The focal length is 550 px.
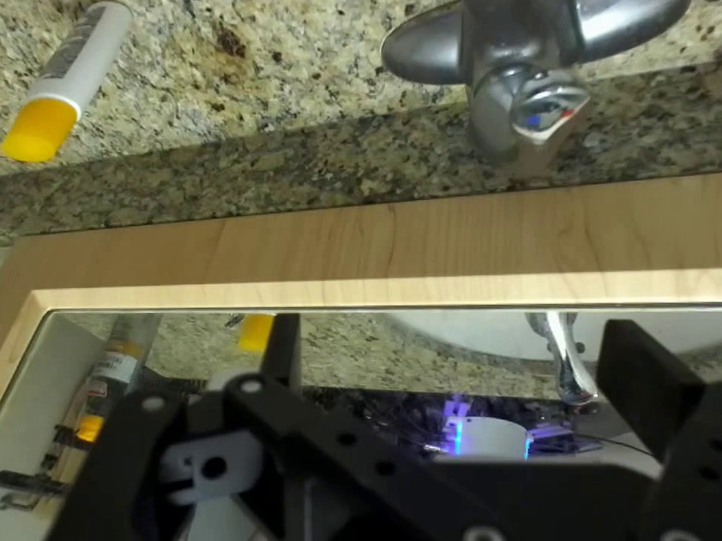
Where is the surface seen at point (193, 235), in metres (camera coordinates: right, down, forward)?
(-0.116, -0.024, 0.382)

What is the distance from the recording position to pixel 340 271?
319 mm

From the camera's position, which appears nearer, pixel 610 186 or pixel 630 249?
pixel 630 249

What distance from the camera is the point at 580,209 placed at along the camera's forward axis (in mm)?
285

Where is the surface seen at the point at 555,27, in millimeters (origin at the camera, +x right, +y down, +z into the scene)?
(90, -113, 257)

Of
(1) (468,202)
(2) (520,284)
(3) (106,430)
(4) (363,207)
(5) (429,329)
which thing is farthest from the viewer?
(5) (429,329)

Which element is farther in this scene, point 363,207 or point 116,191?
point 116,191

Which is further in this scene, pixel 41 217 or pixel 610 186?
pixel 41 217

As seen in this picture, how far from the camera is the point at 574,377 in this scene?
37.8cm

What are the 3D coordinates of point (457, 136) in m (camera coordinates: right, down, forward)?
(0.060, -0.084, 0.345)

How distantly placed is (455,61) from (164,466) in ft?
0.91

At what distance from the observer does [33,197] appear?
0.49 metres

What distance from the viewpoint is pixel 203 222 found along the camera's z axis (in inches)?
15.19

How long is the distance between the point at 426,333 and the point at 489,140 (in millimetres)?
438

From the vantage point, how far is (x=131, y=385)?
2.103 ft

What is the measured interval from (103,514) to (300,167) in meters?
0.32

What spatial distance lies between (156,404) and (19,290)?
1.254ft

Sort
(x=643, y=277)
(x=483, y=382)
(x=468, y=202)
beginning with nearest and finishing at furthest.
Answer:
(x=643, y=277), (x=468, y=202), (x=483, y=382)

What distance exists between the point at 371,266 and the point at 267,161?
0.14 metres

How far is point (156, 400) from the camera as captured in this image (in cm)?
10.6

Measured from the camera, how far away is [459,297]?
293 millimetres

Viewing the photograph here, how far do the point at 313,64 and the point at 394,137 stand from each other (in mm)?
69

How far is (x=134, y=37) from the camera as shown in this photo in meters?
0.36
